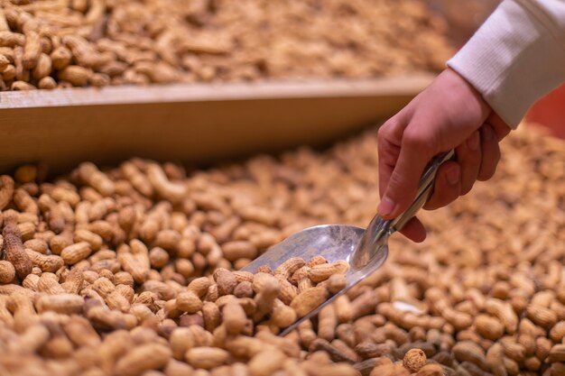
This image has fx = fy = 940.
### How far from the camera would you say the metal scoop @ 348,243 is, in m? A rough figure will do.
Estimated at 0.78 meters.

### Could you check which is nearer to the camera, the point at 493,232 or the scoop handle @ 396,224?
The scoop handle @ 396,224 is closer to the camera.

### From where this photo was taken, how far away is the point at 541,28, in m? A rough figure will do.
It's about 0.66 meters away.

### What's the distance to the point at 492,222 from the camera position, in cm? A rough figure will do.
About 99 centimeters.

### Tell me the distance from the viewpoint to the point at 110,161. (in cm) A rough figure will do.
Approximately 95 centimeters.

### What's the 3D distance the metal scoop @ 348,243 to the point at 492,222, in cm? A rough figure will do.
~27 centimeters

